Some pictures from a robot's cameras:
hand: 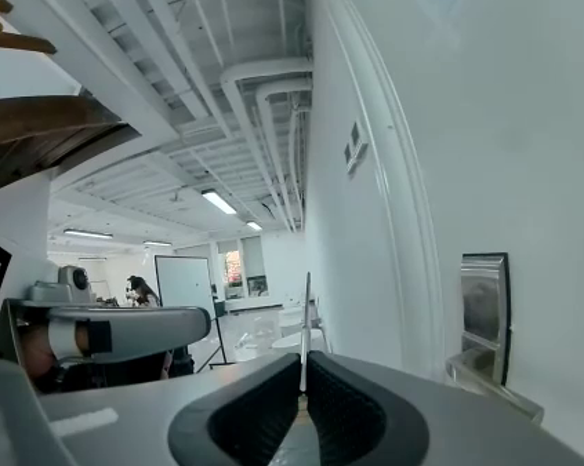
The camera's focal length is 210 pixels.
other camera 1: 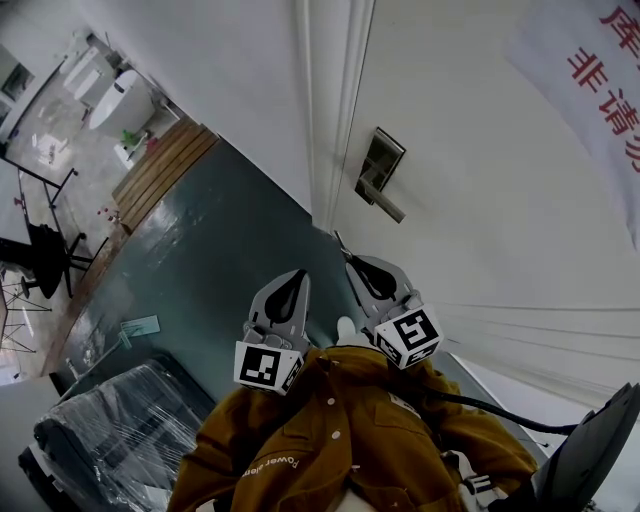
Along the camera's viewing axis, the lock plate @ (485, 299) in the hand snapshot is 18 centimetres out.
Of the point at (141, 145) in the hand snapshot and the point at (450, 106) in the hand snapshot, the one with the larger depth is the point at (141, 145) in the hand snapshot.
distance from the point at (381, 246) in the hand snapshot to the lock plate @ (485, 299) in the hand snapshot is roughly 34 centimetres
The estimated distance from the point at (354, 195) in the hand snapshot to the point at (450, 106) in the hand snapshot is 50 centimetres.
